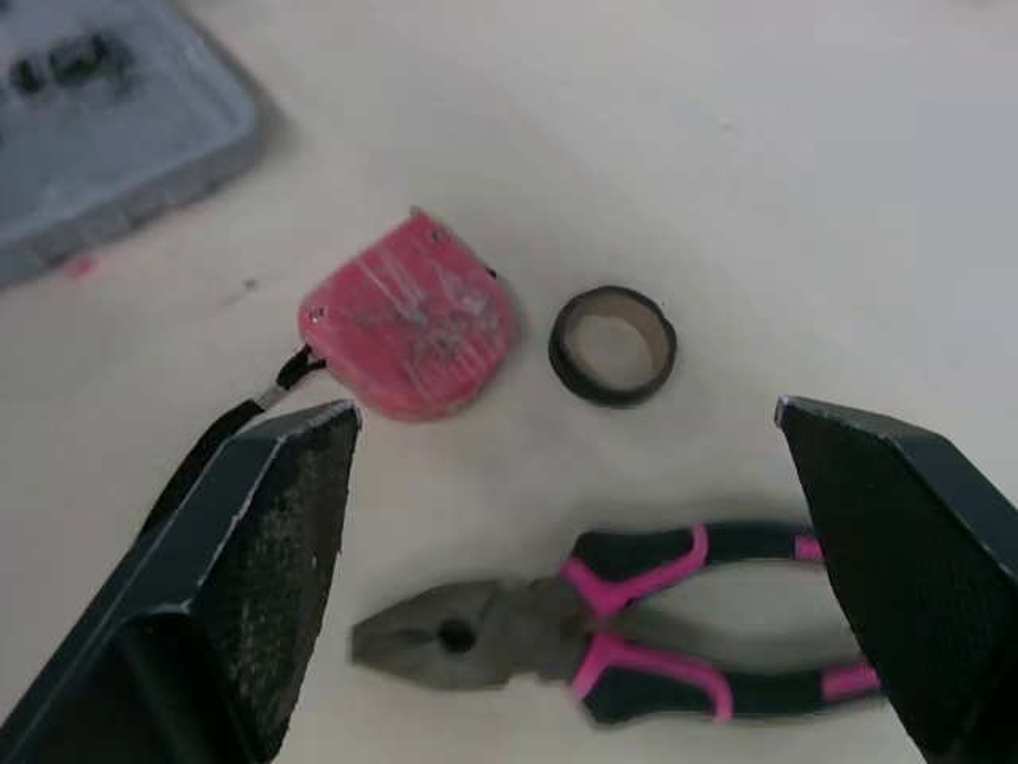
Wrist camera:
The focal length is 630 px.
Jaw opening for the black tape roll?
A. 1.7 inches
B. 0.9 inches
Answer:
A. 1.7 inches
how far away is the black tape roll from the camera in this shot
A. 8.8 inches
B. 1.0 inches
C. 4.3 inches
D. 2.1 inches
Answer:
A. 8.8 inches
